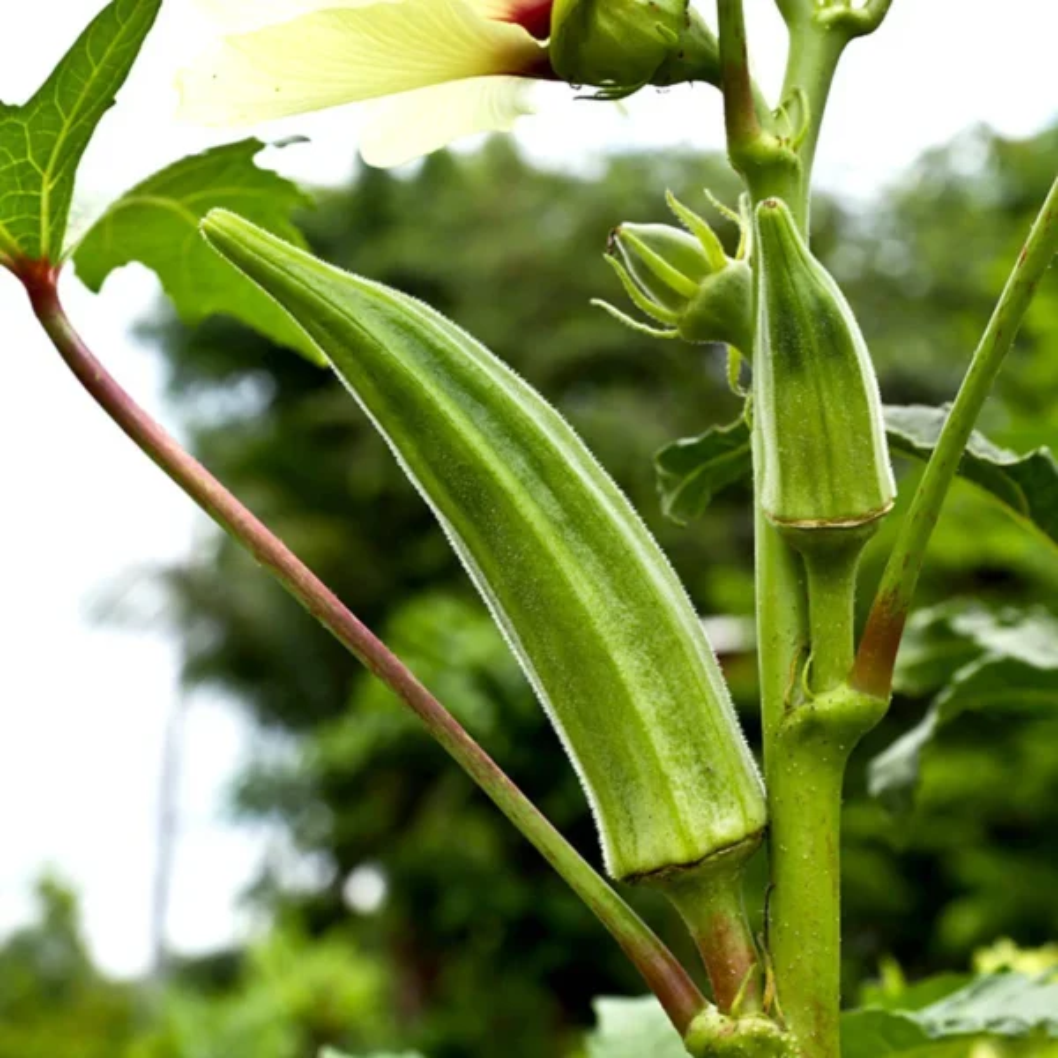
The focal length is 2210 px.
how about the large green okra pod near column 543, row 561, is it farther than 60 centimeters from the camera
No
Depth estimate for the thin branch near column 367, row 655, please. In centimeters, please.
Its depth is about 33.7 centimeters.
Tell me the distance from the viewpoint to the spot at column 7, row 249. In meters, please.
Its depth is about 0.384 meters.
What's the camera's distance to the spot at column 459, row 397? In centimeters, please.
I'd say 34.4 centimeters.
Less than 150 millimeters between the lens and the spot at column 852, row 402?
No
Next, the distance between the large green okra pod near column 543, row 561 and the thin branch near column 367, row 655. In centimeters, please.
Somewhere around 3.0 centimeters.
